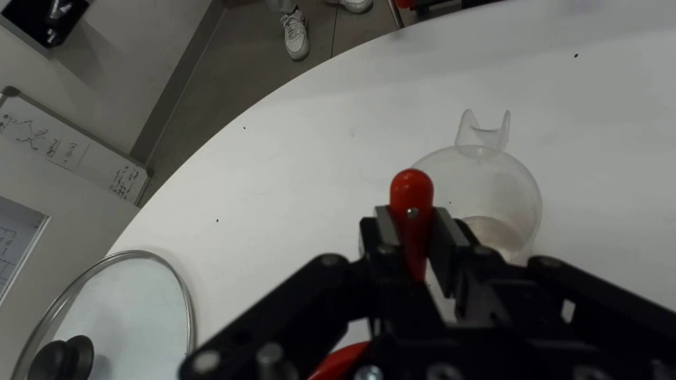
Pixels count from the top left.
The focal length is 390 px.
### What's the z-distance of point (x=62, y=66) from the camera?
~1.256 meters.

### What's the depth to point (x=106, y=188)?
~1.422 meters.

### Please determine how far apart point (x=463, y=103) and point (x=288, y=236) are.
~0.205 meters.

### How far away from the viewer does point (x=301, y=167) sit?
~0.403 meters.

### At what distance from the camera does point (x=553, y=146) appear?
~0.304 meters.

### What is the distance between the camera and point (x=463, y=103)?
~0.356 meters.

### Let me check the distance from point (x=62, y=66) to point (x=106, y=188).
~0.429 meters.

